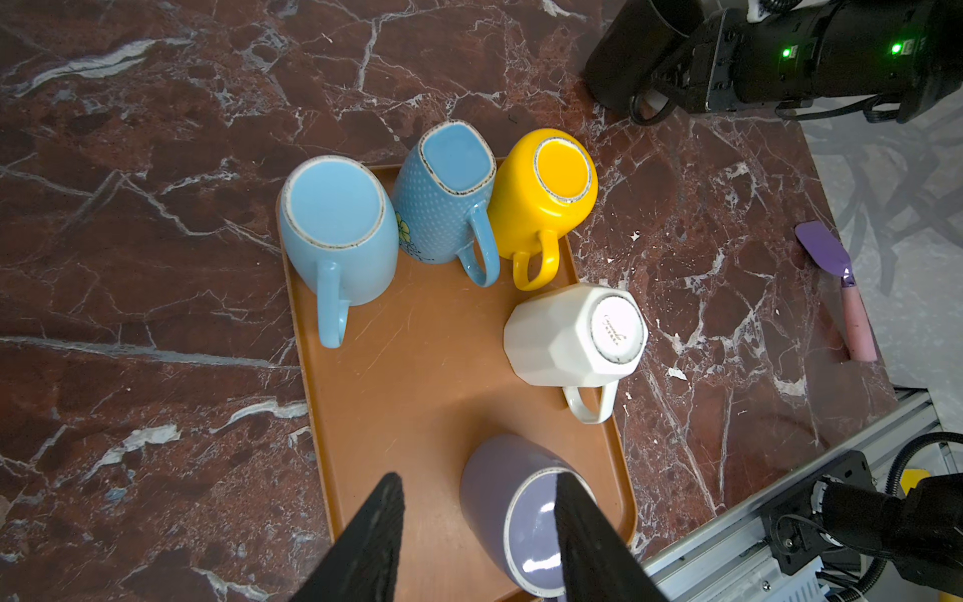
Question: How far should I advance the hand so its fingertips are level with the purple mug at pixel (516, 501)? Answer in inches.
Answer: Something like 3 in.

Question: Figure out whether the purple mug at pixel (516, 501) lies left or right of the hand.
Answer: I'd say right.

